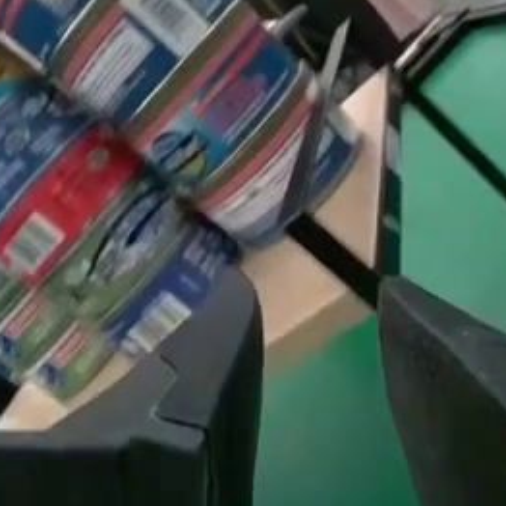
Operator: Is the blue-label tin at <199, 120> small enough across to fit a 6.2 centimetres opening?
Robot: yes
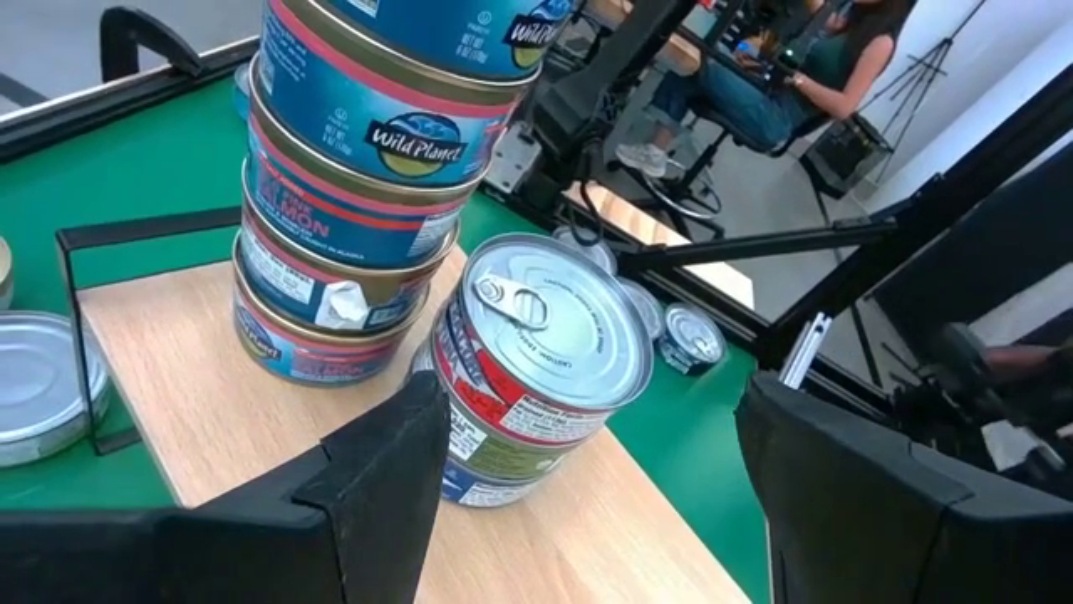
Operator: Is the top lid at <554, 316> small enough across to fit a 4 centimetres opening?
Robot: no
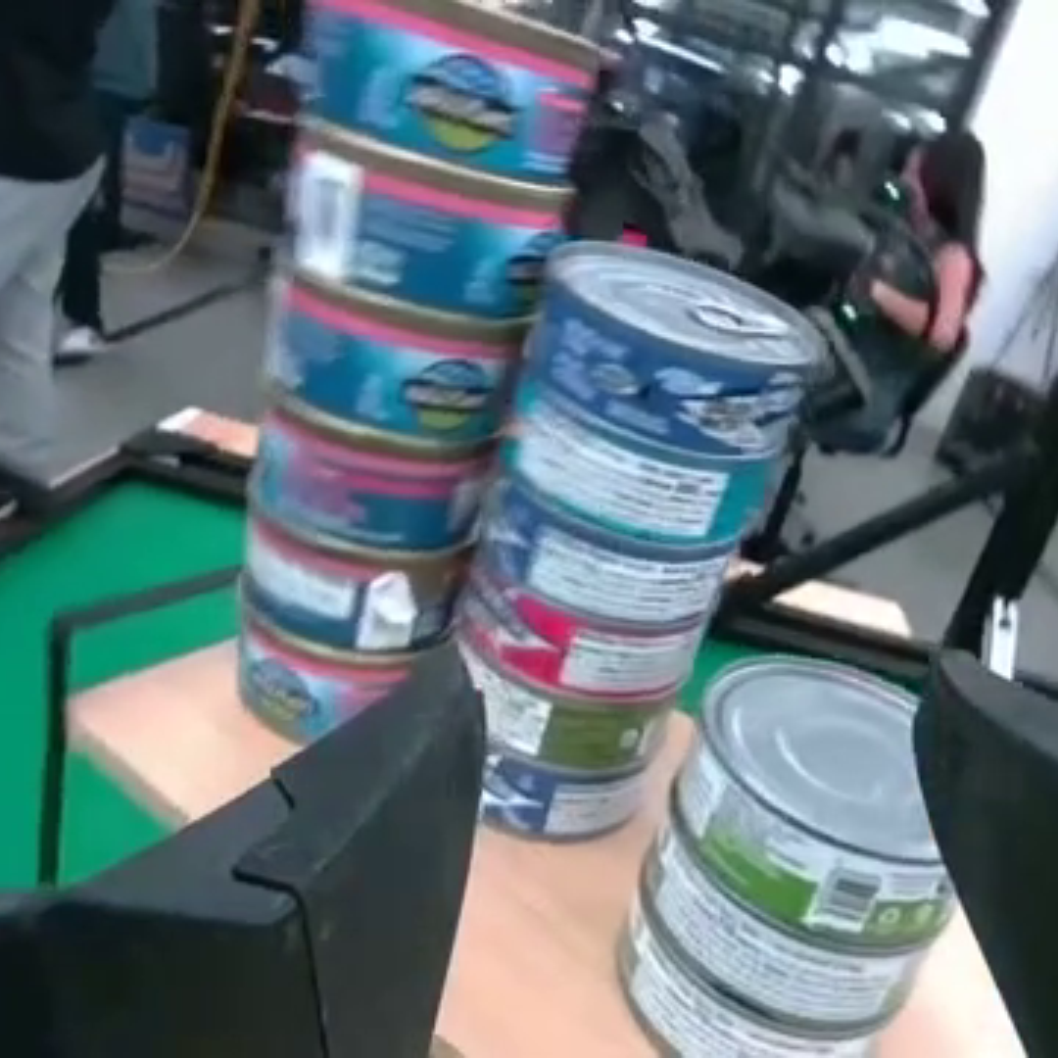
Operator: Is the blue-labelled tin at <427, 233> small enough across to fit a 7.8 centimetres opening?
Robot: yes
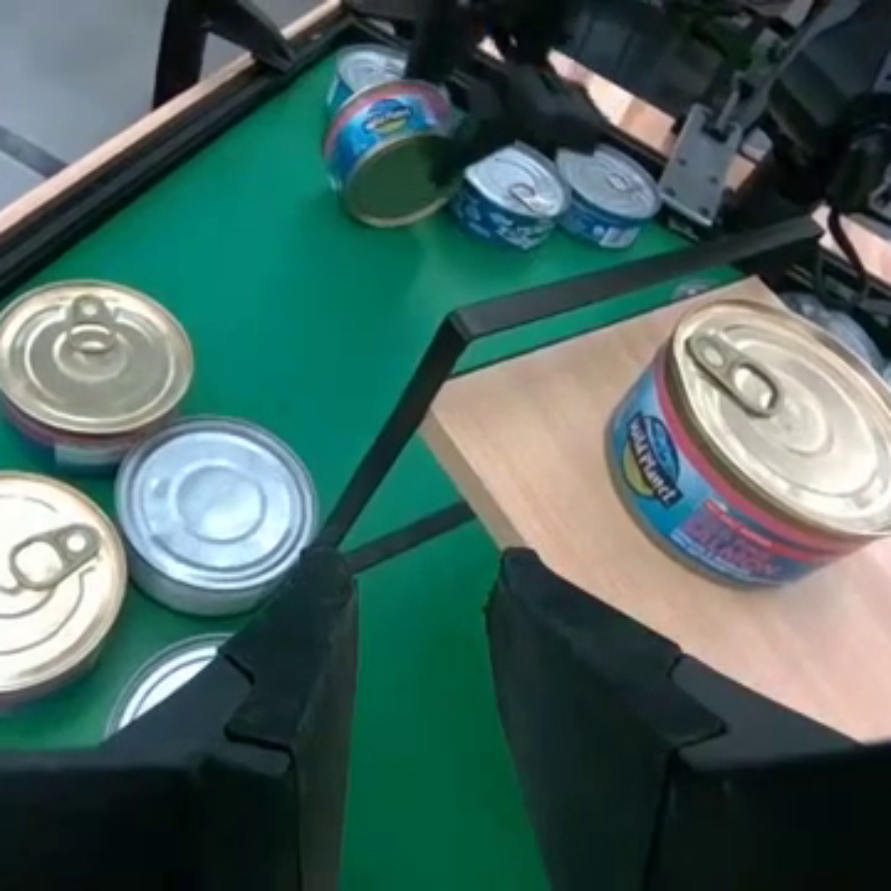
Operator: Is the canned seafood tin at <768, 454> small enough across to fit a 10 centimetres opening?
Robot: yes
